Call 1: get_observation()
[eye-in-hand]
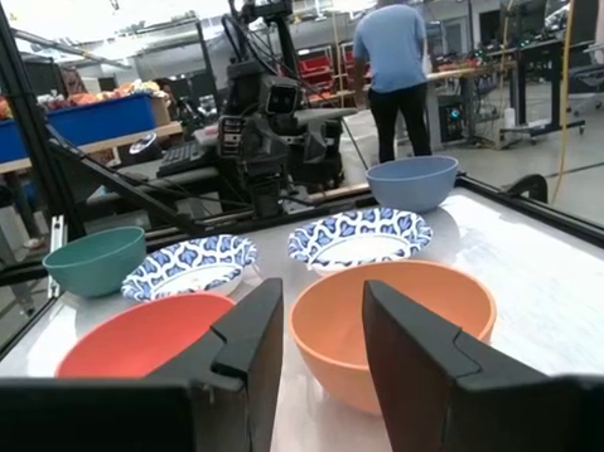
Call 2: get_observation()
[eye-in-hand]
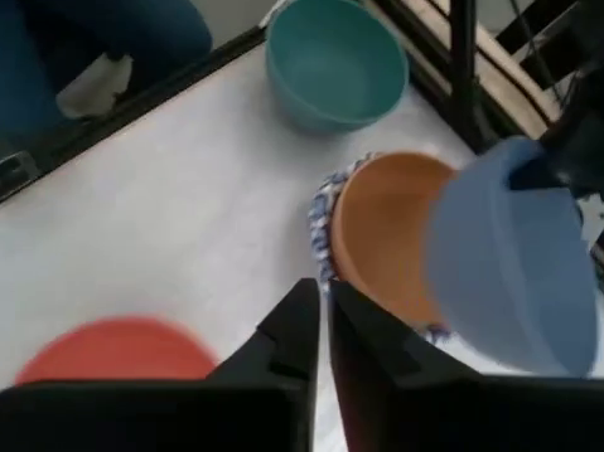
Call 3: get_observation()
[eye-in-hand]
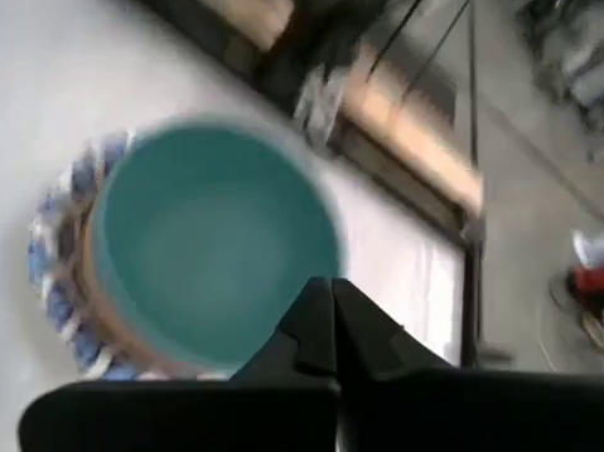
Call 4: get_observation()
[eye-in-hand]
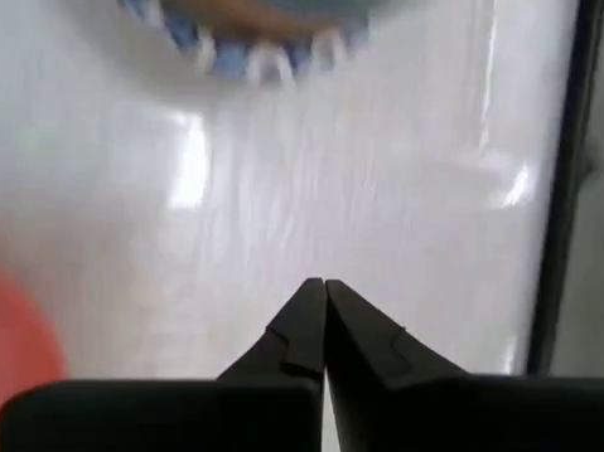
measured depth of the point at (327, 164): 13 in
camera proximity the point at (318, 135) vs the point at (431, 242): the point at (318, 135)
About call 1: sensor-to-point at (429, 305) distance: 14 in
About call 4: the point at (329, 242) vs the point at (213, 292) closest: the point at (213, 292)
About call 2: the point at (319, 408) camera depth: 15 in
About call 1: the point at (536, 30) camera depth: 156 in
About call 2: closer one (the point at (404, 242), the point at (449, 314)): the point at (449, 314)
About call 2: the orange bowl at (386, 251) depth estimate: 16 in
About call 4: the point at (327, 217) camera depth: 13 in
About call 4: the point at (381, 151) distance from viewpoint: 14 in
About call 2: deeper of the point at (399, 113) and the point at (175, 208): the point at (399, 113)
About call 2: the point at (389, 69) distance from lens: 17 in
